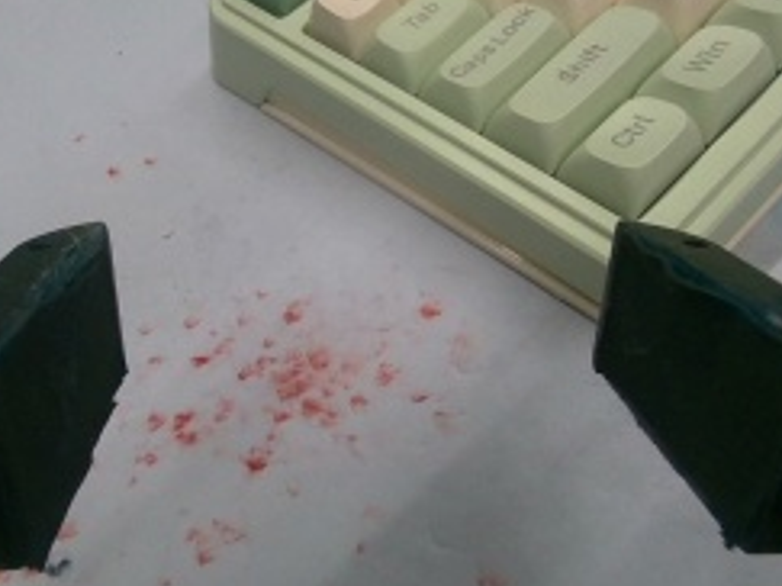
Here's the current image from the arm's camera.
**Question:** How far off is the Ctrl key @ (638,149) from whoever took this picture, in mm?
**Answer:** Close to 129 millimetres.

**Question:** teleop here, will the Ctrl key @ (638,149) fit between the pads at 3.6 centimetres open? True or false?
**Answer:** True.

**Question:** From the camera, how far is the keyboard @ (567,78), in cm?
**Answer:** Roughly 14.1 centimetres from the viewpoint.

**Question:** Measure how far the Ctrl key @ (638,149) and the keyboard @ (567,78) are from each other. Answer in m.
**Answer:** About 0.023 metres, straight-line.

